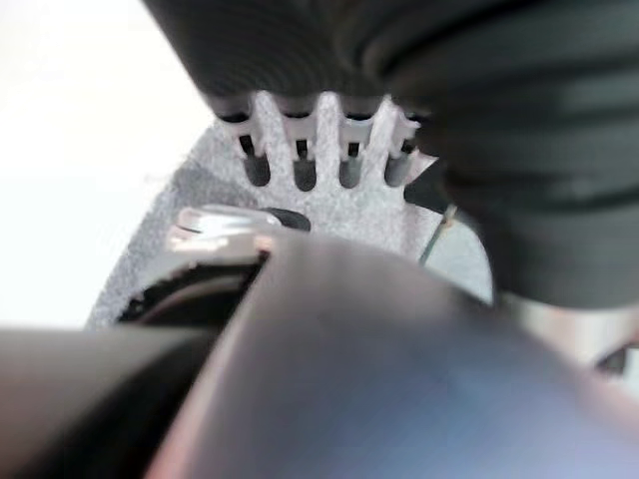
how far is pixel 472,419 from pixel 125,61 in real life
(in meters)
Roughly 0.746 m in a straight line.
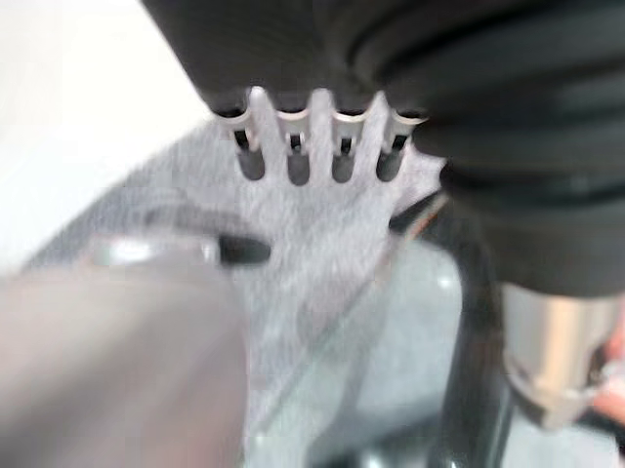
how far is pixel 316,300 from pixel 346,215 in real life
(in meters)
Roughly 0.203 m in a straight line.
